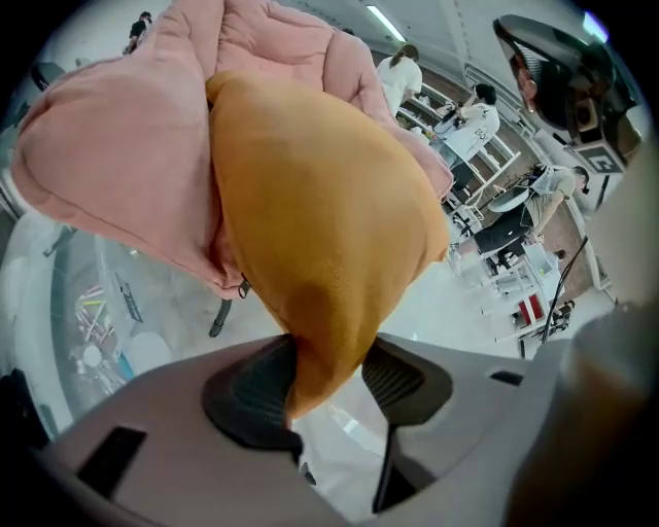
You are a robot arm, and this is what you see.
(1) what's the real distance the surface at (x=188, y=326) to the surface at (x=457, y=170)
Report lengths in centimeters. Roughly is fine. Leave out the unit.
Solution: 414
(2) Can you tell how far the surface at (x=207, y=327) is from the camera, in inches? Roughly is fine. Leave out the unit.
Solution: 19
